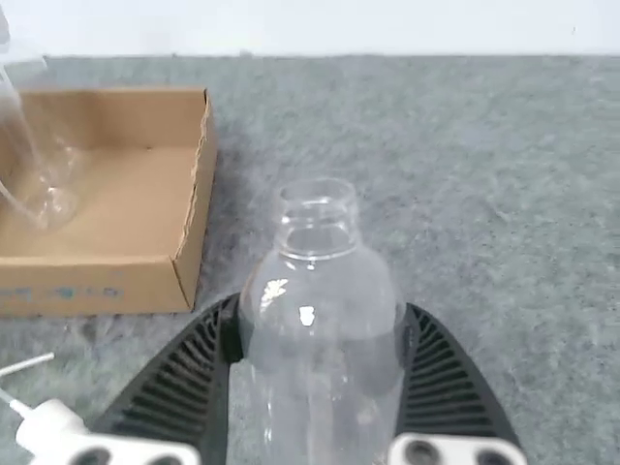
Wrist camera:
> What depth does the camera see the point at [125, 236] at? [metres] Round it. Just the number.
0.30
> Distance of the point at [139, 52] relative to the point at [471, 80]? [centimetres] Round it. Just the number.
34
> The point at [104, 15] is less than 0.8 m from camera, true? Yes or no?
Yes
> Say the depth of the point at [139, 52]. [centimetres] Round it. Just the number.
46
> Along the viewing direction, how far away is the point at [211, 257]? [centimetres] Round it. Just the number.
29
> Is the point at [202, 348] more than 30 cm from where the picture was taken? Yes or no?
No
